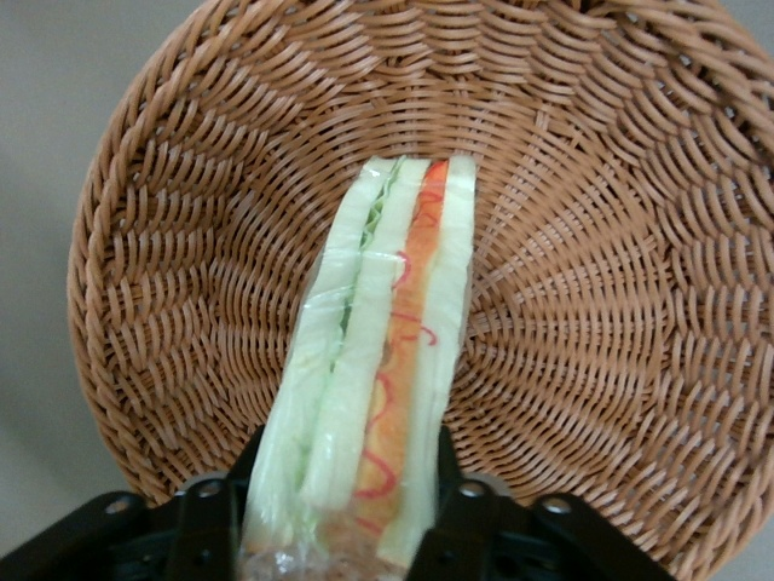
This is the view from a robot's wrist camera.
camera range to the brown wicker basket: 0.212 m
